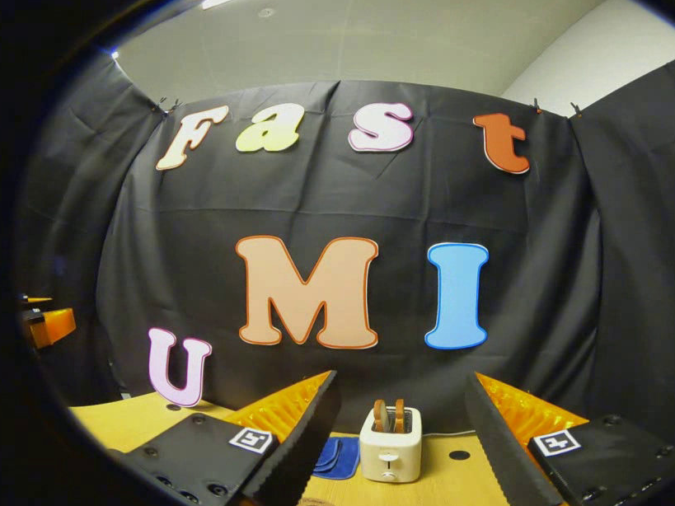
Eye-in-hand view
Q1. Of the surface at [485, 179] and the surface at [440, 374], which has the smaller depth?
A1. the surface at [440, 374]

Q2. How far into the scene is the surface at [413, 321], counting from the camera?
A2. about 24.4 inches

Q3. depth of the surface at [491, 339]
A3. about 22.1 inches

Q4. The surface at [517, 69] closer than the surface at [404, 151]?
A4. no

